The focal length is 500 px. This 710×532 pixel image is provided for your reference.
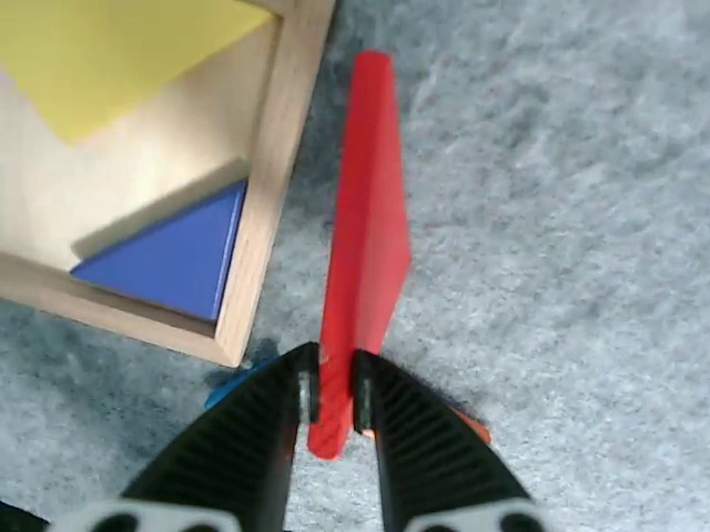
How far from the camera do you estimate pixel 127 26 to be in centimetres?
12.4

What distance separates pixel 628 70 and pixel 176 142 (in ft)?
0.407

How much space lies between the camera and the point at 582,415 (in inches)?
7.20

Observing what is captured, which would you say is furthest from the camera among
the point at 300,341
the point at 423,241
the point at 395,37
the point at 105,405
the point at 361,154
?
the point at 105,405

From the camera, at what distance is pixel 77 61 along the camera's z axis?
12.8 centimetres

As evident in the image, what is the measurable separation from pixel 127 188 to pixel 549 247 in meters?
0.130

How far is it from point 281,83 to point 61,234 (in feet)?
0.296

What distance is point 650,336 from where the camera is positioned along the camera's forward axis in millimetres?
166

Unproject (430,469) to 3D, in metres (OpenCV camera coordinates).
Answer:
(0.011, 0.036, 0.089)

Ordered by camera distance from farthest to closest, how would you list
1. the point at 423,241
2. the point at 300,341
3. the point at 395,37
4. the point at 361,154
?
the point at 300,341, the point at 423,241, the point at 395,37, the point at 361,154

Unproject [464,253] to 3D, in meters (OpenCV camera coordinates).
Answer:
(0.030, -0.004, 0.156)

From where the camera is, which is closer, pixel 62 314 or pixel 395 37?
pixel 395 37

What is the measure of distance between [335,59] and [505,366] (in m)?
0.115

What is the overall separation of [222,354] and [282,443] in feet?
0.269

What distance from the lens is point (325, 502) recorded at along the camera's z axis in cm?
21.4

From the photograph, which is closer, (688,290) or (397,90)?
(397,90)

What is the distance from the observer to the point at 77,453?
21.0 cm

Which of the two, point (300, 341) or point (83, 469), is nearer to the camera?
point (300, 341)

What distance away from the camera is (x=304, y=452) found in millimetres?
201

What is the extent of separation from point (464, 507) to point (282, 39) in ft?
0.361

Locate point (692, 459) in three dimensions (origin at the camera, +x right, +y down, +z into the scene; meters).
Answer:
(0.123, 0.073, 0.189)

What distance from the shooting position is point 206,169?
14.7 centimetres

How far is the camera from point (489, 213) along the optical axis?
0.492 ft
